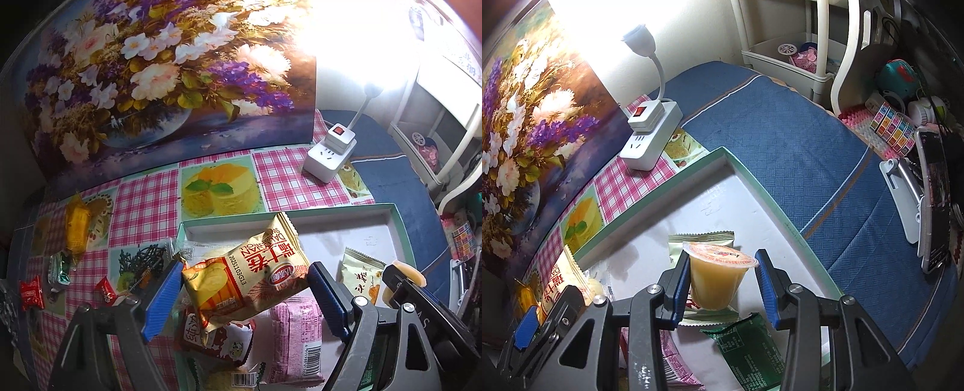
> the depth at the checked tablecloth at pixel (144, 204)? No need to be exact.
0.26 meters.
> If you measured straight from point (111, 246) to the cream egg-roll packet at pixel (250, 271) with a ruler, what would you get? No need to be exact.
0.24 meters.
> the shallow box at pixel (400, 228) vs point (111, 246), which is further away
Point (111, 246).
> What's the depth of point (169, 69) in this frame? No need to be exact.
0.18 meters.
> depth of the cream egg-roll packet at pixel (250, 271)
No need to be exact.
0.11 meters.
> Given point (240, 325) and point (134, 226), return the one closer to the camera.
Point (240, 325).
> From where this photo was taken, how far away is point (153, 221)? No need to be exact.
0.24 meters.
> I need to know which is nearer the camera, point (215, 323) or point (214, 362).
Point (215, 323).
